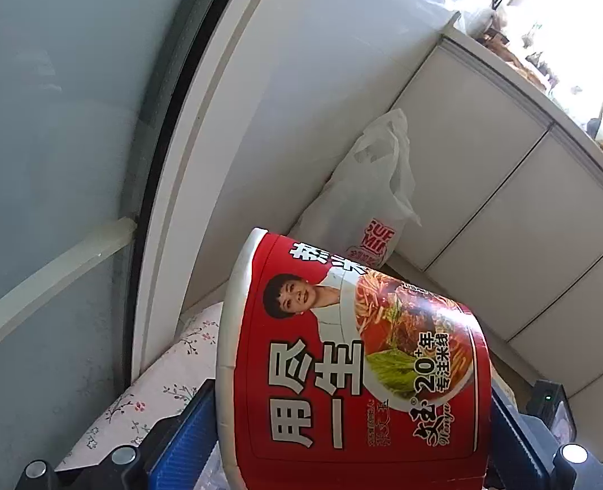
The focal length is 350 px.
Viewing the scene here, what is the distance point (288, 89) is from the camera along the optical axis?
491mm

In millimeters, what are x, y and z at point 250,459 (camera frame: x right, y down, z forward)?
(-16, 59, 84)

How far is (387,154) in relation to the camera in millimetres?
834

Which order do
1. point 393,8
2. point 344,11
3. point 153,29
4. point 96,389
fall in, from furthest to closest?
point 393,8 → point 344,11 → point 96,389 → point 153,29

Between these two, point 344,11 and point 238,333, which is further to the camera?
point 344,11

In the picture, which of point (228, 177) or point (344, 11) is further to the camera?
point (228, 177)

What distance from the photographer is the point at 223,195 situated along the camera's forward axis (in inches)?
21.79

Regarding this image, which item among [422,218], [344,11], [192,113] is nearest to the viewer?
[192,113]

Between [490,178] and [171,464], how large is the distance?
1052 millimetres

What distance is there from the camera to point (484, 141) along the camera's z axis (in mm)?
879

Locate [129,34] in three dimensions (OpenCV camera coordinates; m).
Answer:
(-0.080, -0.096, 0.121)

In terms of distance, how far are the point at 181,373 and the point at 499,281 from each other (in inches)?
40.01

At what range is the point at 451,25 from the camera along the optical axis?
78.6 centimetres

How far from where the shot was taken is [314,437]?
8.5cm

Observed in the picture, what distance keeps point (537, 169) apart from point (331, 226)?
63.0cm

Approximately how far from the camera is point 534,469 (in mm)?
57

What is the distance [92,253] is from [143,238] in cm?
3.8

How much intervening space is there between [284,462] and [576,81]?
68.86 inches

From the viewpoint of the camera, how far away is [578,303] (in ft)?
2.86

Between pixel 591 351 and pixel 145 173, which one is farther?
pixel 591 351

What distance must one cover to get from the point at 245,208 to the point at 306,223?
1.063 ft

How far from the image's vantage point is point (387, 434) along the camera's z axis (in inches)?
3.34

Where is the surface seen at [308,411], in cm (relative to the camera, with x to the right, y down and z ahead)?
(0.1, 4.5, 8.7)
